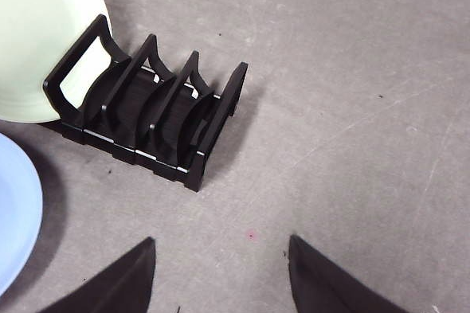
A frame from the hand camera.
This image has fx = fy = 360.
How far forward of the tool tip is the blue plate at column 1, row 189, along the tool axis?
208 mm
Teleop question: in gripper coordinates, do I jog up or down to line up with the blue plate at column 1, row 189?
down
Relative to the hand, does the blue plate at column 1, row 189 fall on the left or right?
left
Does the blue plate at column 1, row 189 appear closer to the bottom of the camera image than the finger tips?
no
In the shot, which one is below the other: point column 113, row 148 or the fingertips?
the fingertips
